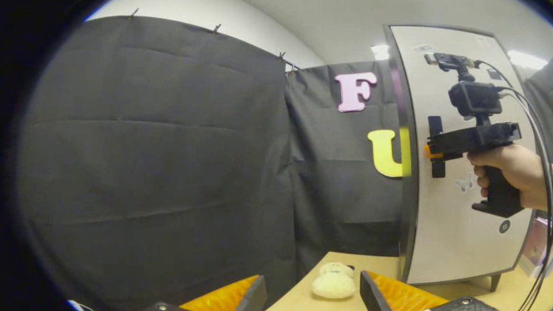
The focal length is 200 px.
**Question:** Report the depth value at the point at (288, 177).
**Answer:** Approximately 1225 millimeters.

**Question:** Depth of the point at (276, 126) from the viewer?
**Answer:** It's roughly 1253 millimeters from the lens.

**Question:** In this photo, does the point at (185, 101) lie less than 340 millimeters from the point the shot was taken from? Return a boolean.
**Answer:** False

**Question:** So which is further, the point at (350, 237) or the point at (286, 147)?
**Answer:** Looks like the point at (286, 147).

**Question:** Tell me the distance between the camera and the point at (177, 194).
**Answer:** It's roughly 775 millimeters from the lens.

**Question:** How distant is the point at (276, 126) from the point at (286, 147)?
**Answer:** About 166 millimeters apart.

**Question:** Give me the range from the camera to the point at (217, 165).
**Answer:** Roughly 936 millimeters.

